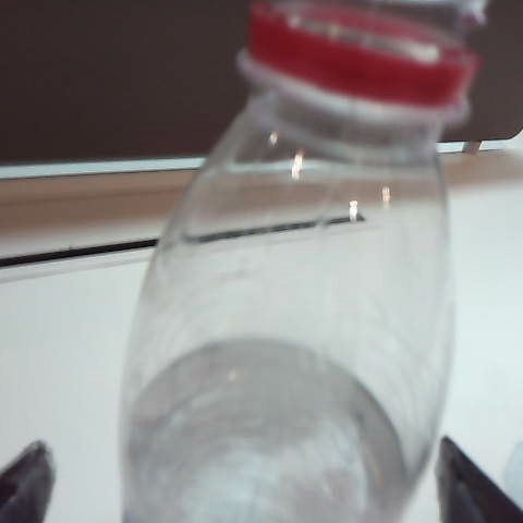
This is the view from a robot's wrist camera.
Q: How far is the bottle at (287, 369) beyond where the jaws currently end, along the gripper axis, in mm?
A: 178 mm
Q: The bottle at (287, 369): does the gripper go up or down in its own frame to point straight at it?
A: down
